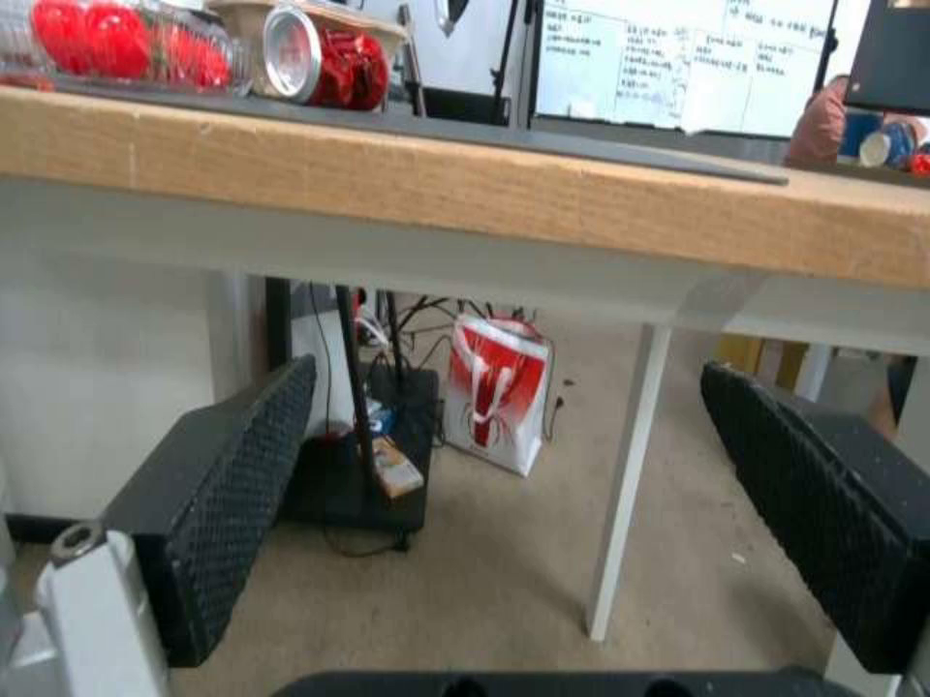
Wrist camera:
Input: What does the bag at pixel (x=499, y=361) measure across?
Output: It's about 0.30 metres across.
